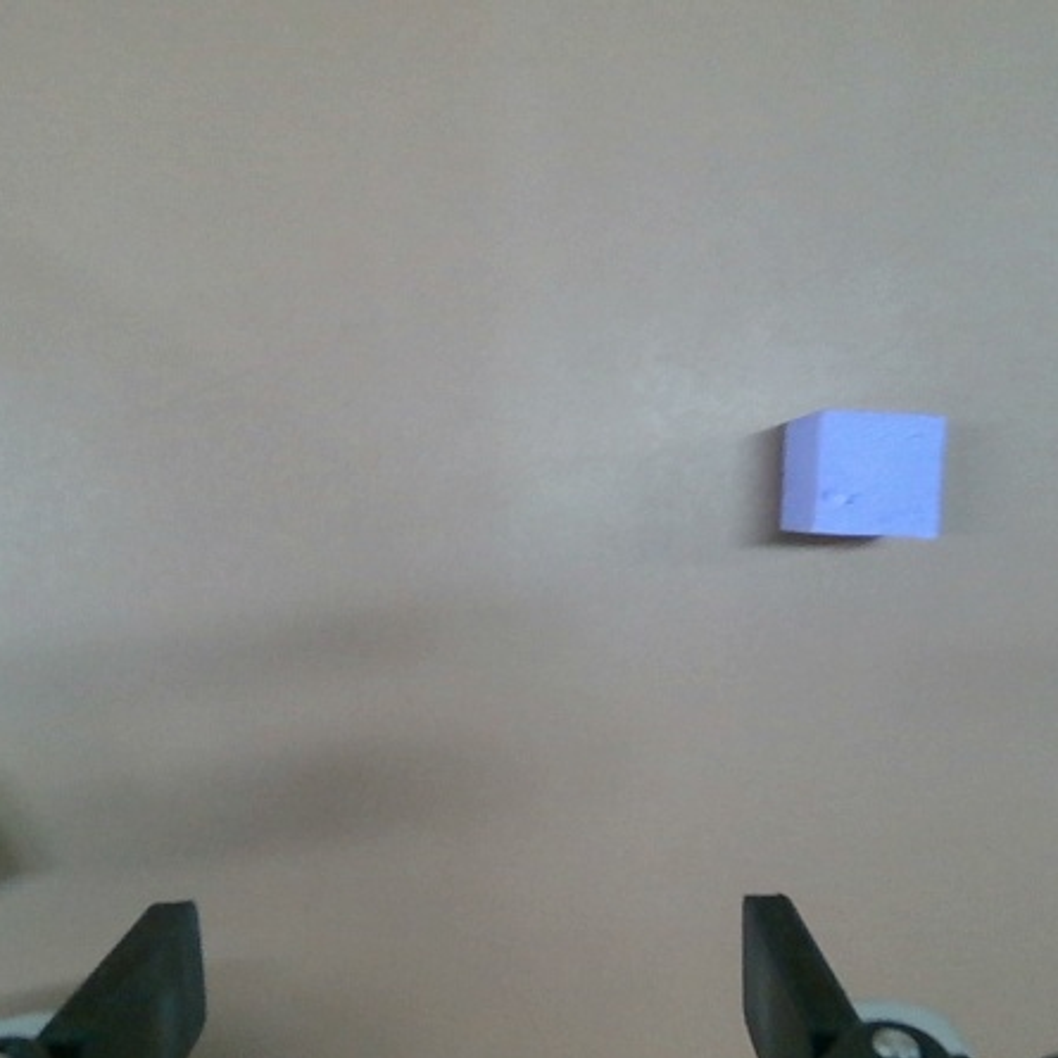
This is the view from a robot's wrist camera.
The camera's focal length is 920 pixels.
The width across the purple block works out to 0.078 meters.
The distance between the lens and the purple block is 0.439 meters.
